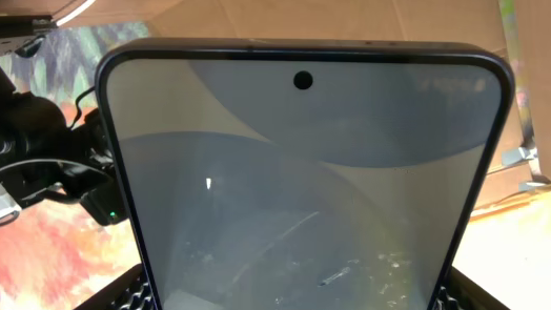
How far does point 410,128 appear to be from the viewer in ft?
0.22

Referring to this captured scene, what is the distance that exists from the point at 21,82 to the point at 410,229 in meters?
1.29

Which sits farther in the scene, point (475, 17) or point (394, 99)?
point (475, 17)

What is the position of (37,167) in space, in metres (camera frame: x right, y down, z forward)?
(-0.271, 0.014, 0.391)

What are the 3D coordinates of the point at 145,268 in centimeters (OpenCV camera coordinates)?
(-3.3, 2.9, 8.7)

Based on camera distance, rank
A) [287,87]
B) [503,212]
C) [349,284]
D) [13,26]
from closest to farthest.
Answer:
[287,87] < [349,284] < [13,26] < [503,212]

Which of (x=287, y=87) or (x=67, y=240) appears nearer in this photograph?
(x=287, y=87)

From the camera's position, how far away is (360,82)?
0.06 meters

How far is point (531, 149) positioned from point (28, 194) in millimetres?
1098

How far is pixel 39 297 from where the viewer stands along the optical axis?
4.049 ft

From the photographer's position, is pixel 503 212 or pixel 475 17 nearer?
pixel 475 17

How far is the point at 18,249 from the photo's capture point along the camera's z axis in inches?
45.80

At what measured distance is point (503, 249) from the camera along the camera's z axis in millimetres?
1026

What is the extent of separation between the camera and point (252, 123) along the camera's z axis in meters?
0.07

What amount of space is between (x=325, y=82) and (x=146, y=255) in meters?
0.06

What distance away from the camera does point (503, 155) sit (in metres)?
0.92

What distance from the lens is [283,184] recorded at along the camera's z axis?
7.3 cm

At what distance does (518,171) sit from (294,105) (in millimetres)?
1097

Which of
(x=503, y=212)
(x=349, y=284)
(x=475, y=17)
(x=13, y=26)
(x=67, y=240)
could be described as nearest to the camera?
(x=349, y=284)

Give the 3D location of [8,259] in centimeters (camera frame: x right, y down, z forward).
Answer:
(-92.4, 36.1, 118.7)

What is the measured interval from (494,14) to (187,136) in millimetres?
956

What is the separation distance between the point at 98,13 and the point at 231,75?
27.41 inches

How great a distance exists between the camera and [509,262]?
1.04m
